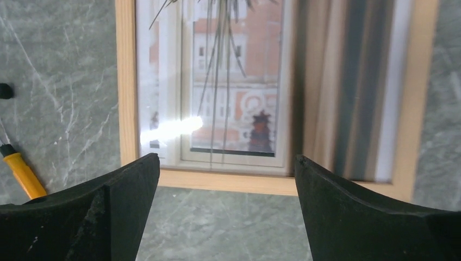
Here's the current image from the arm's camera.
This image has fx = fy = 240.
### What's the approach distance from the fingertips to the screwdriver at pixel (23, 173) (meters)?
I'd say 0.074 meters.

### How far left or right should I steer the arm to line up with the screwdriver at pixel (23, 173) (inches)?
From here, 11.0 inches left.

